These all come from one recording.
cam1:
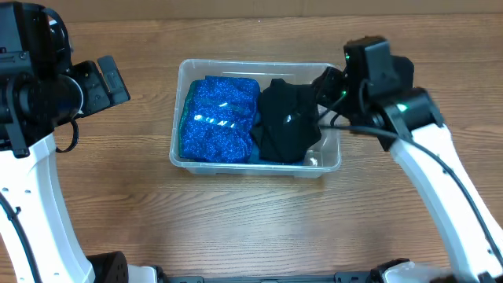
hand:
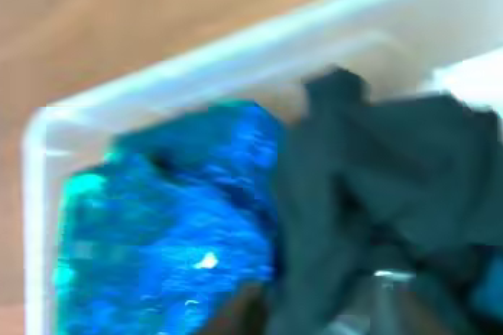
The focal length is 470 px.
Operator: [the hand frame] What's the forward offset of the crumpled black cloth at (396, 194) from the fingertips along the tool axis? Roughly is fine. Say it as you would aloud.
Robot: thirteen centimetres
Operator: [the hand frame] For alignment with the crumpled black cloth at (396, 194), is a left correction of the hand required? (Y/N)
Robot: N
